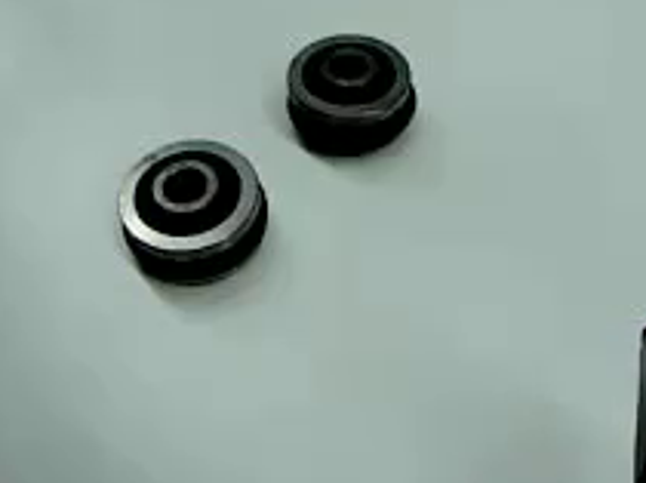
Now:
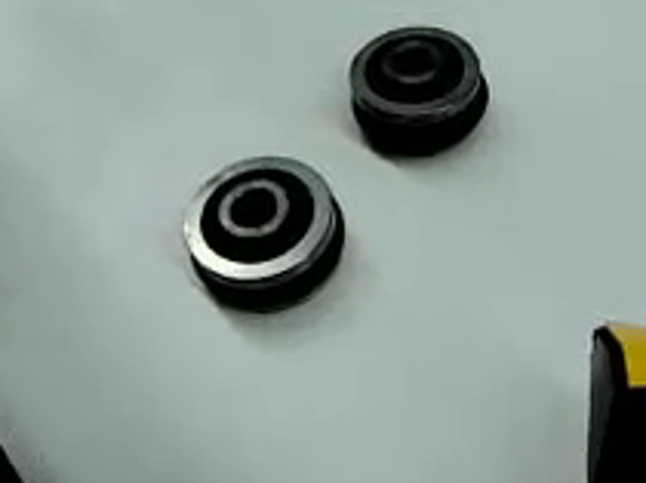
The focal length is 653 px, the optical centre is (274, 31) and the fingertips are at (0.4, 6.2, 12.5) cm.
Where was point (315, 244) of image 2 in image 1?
[238, 225]
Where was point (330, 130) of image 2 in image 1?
[264, 124]
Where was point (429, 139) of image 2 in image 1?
[356, 140]
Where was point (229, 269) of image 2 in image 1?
[155, 239]
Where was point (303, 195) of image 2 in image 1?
[231, 178]
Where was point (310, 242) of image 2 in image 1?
[234, 222]
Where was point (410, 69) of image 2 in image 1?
[345, 73]
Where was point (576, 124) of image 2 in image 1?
[503, 135]
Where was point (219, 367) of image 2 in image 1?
[140, 331]
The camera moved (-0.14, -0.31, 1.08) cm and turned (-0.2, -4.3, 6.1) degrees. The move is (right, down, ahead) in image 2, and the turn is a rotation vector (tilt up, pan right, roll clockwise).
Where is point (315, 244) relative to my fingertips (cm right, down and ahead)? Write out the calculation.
Same point in image 1: (238, 225)
Lens distortion: too large to triangulate
Estimated depth ≈ 16.1 cm
Right of the camera ≈ 1.1 cm
Down from the camera ≈ 5.5 cm
Offset = (right, down, depth) − fingertips = (1.1, 5.5, 16.1) − (0.4, 6.2, 12.5) = (0.7, -0.7, 3.6) cm
If I closed now, would that point be between the fingertips? no
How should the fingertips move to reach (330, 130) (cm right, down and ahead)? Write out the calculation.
Same point in image 1: (264, 124)
Lens distortion: too large to triangulate
Estimated depth ≈ 21.5 cm
Right of the camera = (x − centre x) × depth ÷ focal length = (330 − 274) × 21.5 ÷ 653 = 1.8 cm
Down from the camera = (y − centre y) × depth ÷ focal length = (130 − 31) × 21.5 ÷ 653 = 3.3 cm
Offset = (right, down, depth) − fingertips = (1.8, 3.3, 21.5) − (0.4, 6.2, 12.5) = (1.4, -2.9, 9.0) cm
If I closed now, would that point be between the fingertips? no
